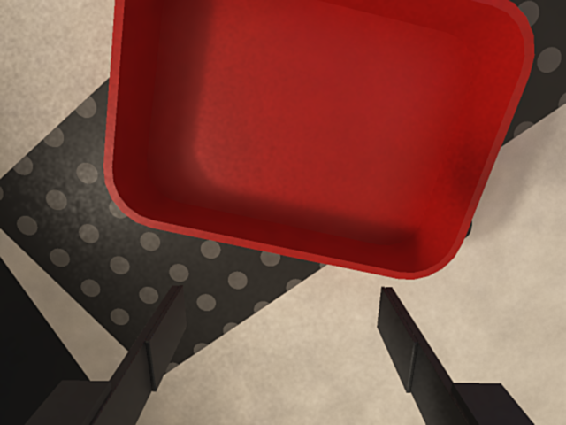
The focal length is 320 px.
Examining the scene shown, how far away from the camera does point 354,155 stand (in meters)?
0.31

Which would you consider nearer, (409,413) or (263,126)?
(263,126)

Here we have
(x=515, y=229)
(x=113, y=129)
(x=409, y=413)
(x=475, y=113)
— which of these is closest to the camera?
(x=113, y=129)

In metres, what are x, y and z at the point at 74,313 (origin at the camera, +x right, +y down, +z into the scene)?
(-0.238, 0.116, 0.360)

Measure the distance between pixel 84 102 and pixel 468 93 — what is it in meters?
0.36

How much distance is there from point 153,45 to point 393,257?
0.946ft

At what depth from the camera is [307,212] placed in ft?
1.06

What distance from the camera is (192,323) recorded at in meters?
0.36

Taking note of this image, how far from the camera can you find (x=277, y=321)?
361mm

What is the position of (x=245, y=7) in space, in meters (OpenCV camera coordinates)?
(-0.033, -0.178, 0.274)

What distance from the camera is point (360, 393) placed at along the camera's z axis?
386 millimetres

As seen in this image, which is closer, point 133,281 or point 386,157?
point 386,157

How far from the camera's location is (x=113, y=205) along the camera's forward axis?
32.6 centimetres

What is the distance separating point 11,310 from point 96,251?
0.28 m

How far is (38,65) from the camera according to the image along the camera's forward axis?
0.955ft

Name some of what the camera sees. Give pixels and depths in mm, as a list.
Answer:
- bin (314, 123): 299 mm

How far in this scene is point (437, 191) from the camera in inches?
12.06

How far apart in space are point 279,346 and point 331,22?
1.114ft
